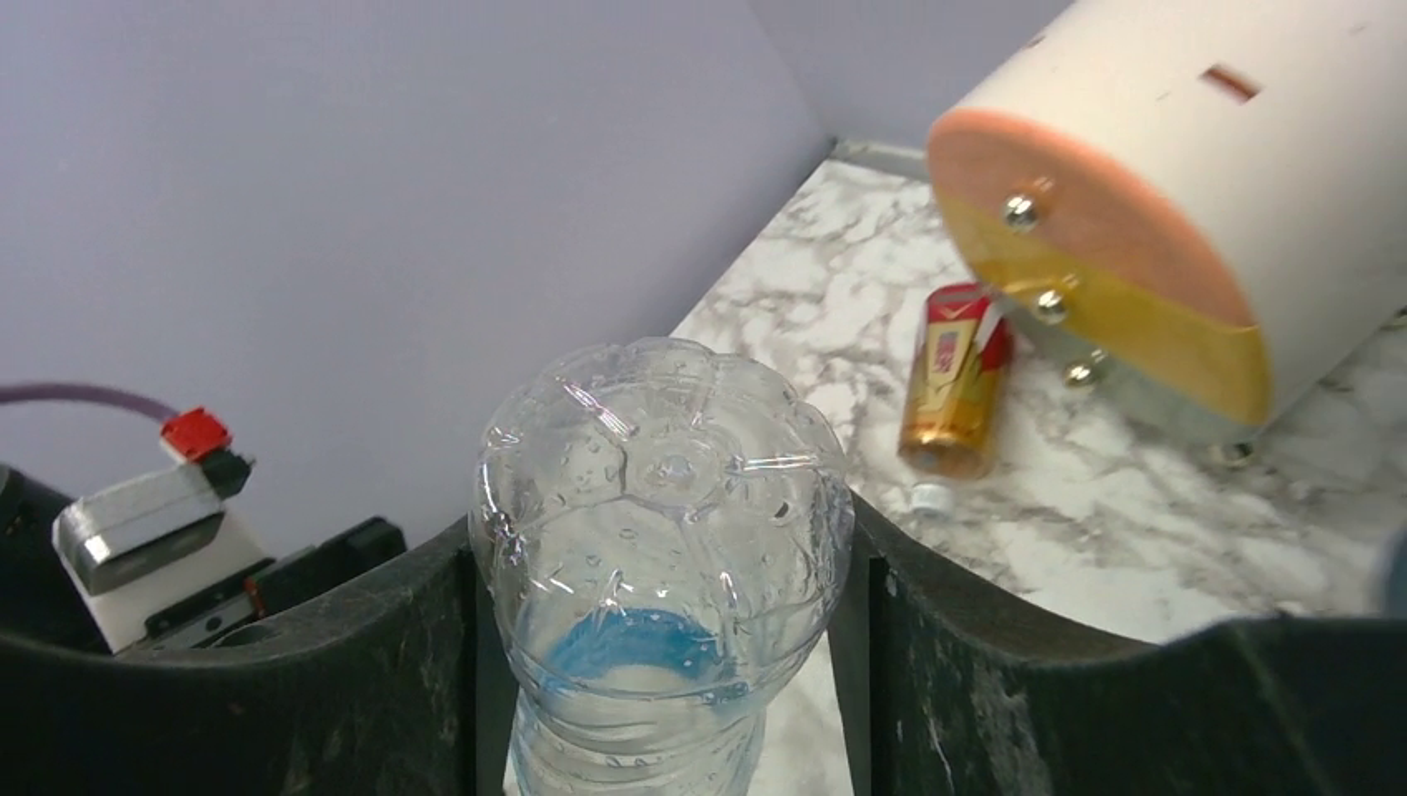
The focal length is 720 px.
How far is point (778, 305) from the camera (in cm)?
77.3
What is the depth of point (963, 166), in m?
0.409
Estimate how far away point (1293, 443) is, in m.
0.429
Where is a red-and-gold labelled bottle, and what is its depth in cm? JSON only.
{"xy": [964, 339], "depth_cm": 53.0}
